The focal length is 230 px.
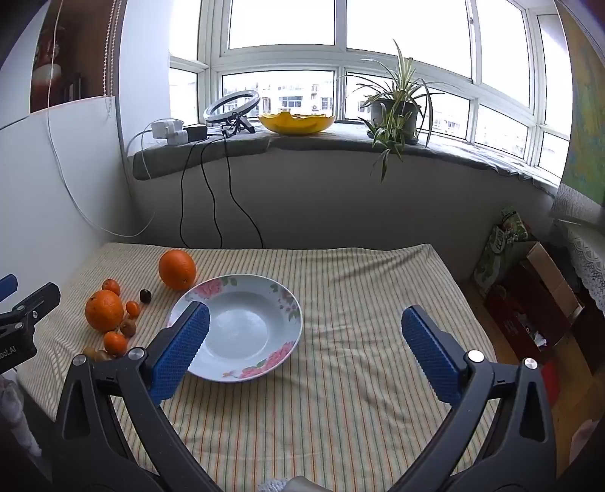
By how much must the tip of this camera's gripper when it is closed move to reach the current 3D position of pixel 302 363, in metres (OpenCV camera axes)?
(-0.003, 0.113, 0.121)

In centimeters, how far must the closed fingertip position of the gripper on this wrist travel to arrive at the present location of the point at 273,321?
18.6

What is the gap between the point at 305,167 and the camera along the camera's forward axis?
532 millimetres

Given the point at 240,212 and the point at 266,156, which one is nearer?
the point at 266,156

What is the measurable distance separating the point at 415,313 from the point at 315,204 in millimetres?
504

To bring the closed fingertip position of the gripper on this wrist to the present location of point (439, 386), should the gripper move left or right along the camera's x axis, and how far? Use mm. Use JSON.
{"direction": "right", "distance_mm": 50}

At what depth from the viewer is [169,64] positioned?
0.605m

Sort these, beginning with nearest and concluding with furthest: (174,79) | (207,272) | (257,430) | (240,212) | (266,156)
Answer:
(257,430), (207,272), (266,156), (240,212), (174,79)

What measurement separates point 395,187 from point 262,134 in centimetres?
35.9

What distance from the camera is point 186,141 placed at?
53.2 cm

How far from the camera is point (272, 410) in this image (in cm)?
19.6

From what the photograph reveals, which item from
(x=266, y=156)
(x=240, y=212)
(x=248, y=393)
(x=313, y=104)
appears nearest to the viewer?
(x=248, y=393)

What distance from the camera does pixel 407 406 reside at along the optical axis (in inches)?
7.44

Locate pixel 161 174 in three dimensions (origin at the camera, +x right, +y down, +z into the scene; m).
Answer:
(-0.389, -0.176, 0.532)

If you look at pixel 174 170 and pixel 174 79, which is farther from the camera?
pixel 174 79

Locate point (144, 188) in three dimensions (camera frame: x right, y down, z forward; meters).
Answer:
(-0.468, -0.148, 0.552)

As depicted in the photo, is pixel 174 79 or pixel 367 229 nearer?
pixel 367 229

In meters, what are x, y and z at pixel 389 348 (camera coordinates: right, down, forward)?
(0.110, 0.142, 0.262)

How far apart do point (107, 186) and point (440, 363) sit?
0.748 m

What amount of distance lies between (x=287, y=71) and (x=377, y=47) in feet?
1.786

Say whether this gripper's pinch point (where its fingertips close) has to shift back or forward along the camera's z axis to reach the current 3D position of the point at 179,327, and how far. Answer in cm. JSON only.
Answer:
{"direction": "back", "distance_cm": 4.8}

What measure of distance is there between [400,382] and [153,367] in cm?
26.0

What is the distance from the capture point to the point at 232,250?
1.482 feet

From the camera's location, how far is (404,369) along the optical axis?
23.2 cm

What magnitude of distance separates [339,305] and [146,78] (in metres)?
0.889

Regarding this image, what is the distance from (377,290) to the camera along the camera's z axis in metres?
0.358

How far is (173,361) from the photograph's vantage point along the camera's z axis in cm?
7.0
